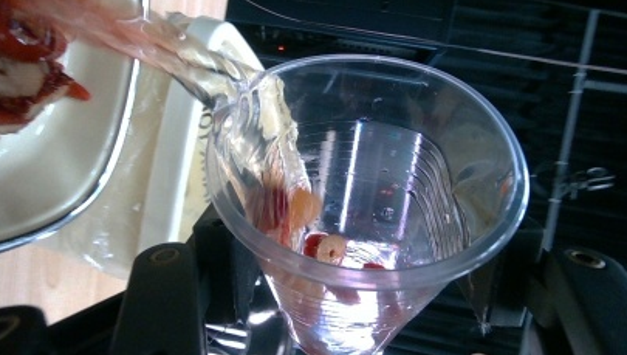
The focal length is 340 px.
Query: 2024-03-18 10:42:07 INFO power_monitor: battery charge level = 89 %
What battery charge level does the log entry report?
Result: 89 %
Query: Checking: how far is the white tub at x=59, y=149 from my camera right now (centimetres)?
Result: 13.8
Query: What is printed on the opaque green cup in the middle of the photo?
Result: The cup is clear, not green.
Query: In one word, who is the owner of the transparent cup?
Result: Unknown
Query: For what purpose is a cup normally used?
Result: Holding drinks
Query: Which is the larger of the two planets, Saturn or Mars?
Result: Saturn is larger.
